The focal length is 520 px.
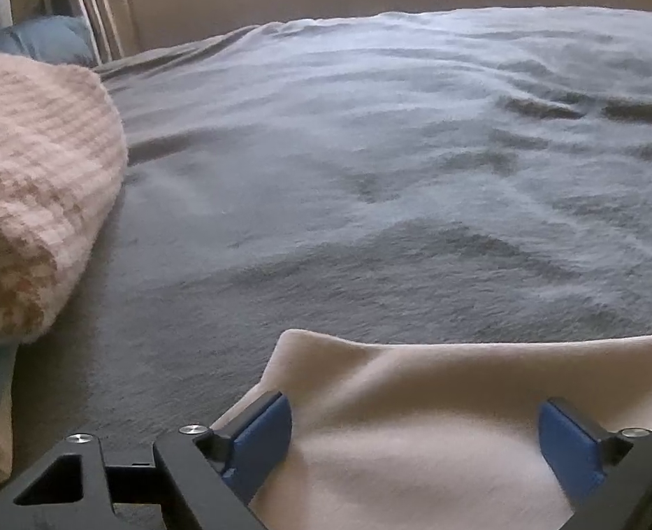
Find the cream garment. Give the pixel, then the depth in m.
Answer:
[621, 405], 0.139 m

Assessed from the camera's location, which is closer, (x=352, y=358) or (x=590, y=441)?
(x=590, y=441)

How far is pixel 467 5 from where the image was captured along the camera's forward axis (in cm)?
137.9

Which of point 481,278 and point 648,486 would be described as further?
point 481,278

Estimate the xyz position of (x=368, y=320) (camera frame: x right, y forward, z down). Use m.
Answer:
(0.018, 0.222, 0.024)

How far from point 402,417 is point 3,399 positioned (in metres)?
0.174

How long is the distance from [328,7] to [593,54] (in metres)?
1.107

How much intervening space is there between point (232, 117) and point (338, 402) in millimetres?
375

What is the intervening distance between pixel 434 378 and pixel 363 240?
0.412 ft

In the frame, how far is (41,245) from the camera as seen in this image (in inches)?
8.06

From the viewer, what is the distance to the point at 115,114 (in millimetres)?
413

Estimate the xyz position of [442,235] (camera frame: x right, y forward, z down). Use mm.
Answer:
(59, 258, -15)

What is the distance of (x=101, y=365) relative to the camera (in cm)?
23.3

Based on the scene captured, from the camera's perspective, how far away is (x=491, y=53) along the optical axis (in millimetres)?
535

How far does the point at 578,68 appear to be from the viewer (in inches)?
18.55

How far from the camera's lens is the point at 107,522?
7.0cm

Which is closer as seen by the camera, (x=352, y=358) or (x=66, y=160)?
(x=352, y=358)

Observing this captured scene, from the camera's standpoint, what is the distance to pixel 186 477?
87mm
